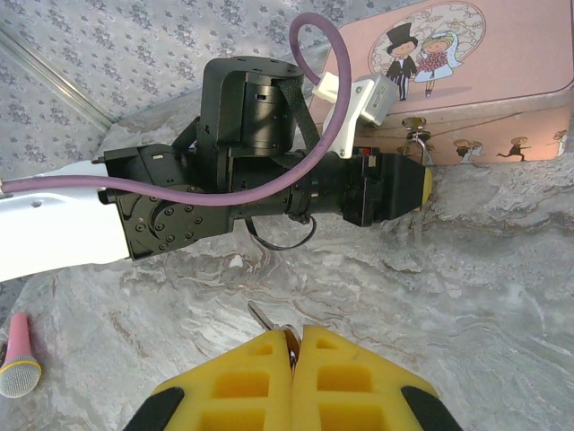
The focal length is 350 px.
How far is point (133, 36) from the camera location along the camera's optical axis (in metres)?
0.67

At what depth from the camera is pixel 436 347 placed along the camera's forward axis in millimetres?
294

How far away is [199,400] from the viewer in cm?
6.0

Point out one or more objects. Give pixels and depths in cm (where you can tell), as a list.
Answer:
- pink tin (502, 81): 28.4 cm
- key (263, 315)

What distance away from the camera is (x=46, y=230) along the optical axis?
18.6 cm

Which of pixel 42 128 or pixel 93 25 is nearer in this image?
pixel 93 25

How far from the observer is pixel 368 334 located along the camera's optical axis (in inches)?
12.85

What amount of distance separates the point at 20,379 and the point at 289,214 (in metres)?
0.51

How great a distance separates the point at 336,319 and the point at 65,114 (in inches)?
32.71

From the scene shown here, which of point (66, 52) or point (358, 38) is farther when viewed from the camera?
point (66, 52)

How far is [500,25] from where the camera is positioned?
0.31 m

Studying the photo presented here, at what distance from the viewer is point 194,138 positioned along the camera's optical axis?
0.801ft

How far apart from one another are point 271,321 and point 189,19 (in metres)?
0.54

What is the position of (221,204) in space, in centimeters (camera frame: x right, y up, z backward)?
(-3.8, 0.6, -19.5)

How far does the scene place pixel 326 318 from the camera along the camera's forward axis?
1.162 feet

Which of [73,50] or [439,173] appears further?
[73,50]

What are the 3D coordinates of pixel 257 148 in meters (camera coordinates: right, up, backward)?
(-0.019, 0.042, -0.220)

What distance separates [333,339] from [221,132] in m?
0.16
